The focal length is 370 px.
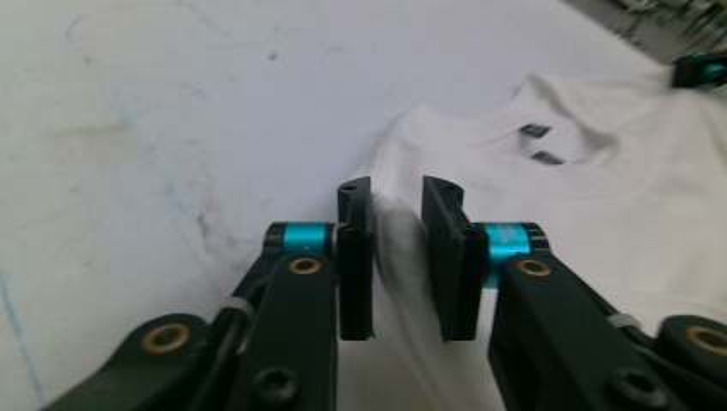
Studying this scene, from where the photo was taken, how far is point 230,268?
0.420ft

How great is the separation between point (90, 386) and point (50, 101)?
6.07 inches

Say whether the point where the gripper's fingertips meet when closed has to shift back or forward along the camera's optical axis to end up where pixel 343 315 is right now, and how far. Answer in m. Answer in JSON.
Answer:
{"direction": "back", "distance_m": 0.027}

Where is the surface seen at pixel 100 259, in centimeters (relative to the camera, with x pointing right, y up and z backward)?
(-8.2, -1.7, -11.6)

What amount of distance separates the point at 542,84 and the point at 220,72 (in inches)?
10.17

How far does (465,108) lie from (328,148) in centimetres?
11.8

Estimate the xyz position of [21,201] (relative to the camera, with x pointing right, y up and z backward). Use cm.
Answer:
(-11.1, 0.1, -12.0)

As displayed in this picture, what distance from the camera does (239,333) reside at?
0.208ft

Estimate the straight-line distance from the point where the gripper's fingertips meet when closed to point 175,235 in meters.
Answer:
0.08

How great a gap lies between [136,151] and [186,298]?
69 millimetres

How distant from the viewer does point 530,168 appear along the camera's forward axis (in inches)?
8.93

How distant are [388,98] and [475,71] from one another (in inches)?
4.43

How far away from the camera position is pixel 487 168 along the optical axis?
0.704 feet

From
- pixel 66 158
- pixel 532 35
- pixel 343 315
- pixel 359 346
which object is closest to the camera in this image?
pixel 343 315

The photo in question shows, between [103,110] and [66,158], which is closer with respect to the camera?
[66,158]

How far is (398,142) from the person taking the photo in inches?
7.88

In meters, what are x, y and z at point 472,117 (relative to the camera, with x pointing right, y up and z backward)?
(0.074, 0.058, -0.248)

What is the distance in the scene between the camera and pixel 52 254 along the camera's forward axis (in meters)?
0.11

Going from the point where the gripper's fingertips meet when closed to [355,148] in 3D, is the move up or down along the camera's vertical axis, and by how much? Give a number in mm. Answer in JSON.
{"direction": "up", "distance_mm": 35}

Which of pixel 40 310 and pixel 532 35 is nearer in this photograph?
pixel 40 310

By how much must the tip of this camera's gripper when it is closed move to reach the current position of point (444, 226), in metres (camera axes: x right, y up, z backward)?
(0.010, 0.001, 0.021)

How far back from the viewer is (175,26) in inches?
8.32

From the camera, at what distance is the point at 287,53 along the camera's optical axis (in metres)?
0.23

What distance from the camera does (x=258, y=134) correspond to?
17.5cm

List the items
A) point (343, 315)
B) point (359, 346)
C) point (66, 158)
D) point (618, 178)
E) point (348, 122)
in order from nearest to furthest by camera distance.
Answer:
point (343, 315) → point (359, 346) → point (66, 158) → point (348, 122) → point (618, 178)

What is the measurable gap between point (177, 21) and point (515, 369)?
0.24 metres

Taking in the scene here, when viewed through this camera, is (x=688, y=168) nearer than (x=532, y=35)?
Yes
